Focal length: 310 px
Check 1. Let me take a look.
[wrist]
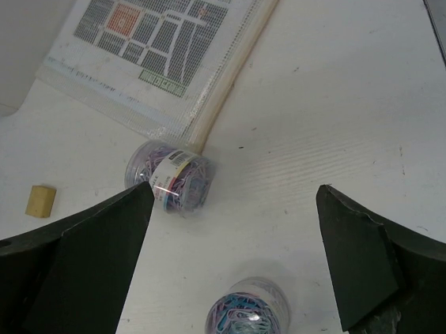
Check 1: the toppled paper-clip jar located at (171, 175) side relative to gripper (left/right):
Left
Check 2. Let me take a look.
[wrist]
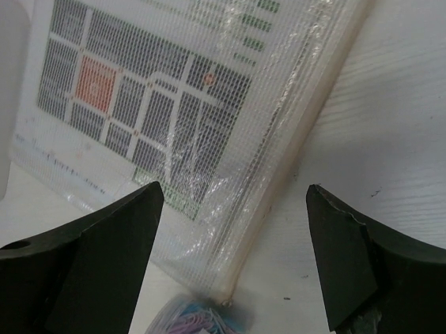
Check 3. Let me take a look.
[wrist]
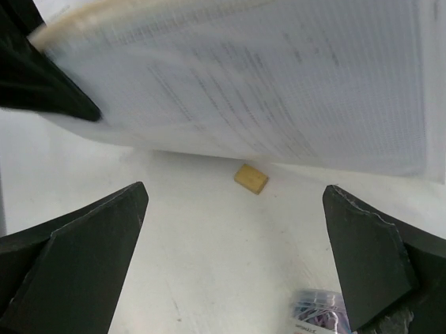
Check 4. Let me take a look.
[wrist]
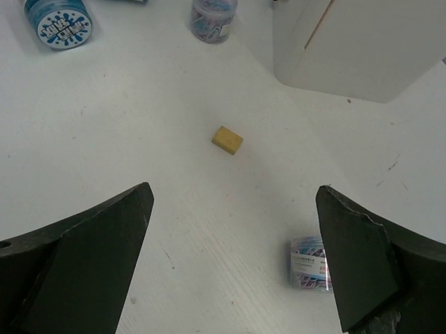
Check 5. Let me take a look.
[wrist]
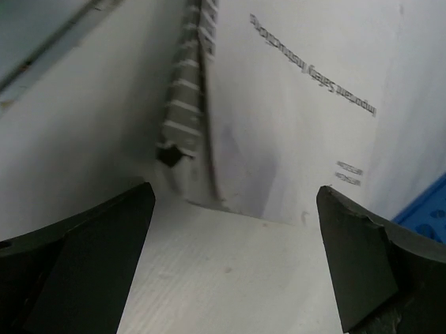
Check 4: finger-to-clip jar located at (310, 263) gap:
18.9 centimeters
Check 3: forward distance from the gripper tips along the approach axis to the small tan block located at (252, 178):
11.9 centimeters
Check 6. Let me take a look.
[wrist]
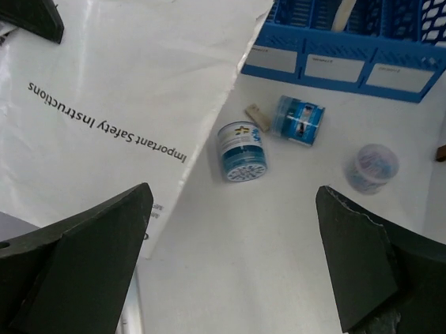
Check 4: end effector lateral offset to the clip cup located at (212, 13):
4.0 centimeters to the left
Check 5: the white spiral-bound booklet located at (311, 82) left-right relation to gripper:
Right
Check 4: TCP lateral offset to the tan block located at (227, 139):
1.9 centimeters to the left
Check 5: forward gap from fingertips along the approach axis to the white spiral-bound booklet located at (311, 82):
8.6 centimeters
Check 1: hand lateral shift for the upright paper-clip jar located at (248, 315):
0.8 centimeters to the right
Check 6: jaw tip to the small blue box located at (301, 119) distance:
32.7 centimeters
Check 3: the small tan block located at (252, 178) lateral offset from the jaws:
1.2 centimeters to the right
